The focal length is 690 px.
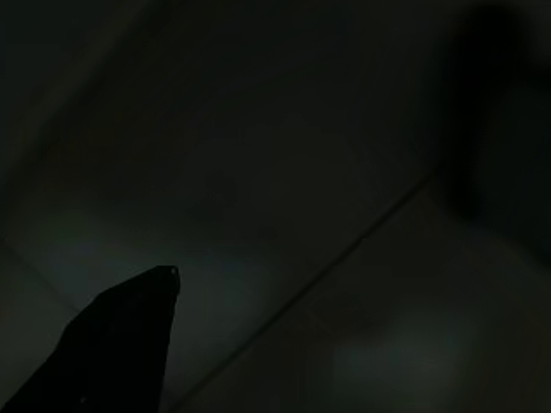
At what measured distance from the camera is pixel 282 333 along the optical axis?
2.035 ft

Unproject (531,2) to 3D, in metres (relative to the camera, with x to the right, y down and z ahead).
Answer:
(0.208, -0.166, 0.541)

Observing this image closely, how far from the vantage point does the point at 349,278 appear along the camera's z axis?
60.3cm

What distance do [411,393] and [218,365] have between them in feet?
0.587

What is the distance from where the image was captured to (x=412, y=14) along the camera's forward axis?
1.820 feet

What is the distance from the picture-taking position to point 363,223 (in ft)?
1.942

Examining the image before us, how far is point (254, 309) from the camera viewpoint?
614 millimetres

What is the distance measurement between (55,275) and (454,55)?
0.391 m

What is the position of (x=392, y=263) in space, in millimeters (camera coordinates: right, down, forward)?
(103, 50, 597)

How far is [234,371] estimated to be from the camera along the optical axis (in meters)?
0.633

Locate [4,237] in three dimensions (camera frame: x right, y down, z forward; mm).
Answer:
(-233, 27, 613)

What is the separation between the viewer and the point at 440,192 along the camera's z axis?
22.78 inches

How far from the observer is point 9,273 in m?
0.625

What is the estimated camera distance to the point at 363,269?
1.969ft
